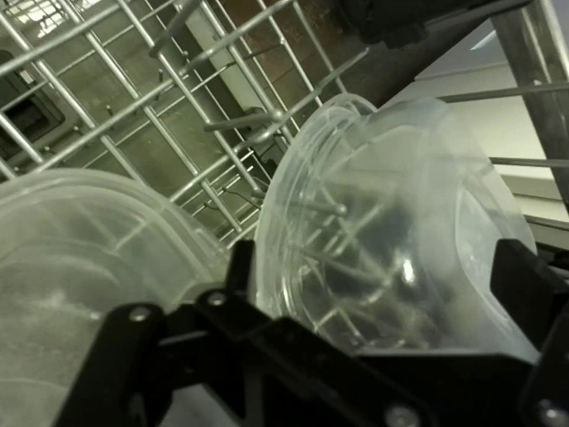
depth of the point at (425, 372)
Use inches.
3.5
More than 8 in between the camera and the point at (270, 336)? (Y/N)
N
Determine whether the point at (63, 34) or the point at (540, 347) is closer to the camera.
point at (540, 347)
